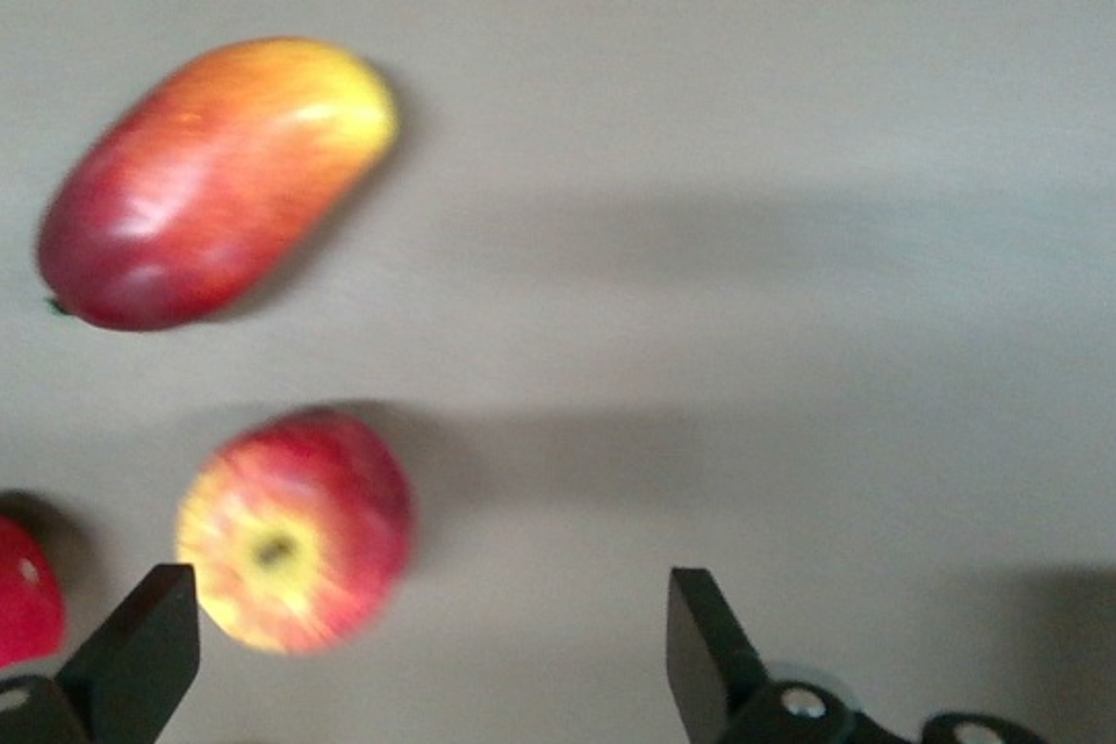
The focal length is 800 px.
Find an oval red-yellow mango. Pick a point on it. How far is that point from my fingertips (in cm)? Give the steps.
Where the fingertips would meet: pixel (432, 609), depth: about 16.4 cm
Oval red-yellow mango: pixel (235, 155), depth: about 23.1 cm
Ahead = object depth - fingertip depth = 23.1 - 16.4 = 6.7 cm
Right of the fingertips: about -6.1 cm
Down from the fingertips: about -10.6 cm
Straight-line distance = sqrt(ahead^2 + right^2 + down^2) = sqrt(6.7^2 + (-6.1)^2 + (-10.6)^2) = 13.9 cm
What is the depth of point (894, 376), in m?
0.288
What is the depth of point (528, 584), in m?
0.295
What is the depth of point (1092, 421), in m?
0.288
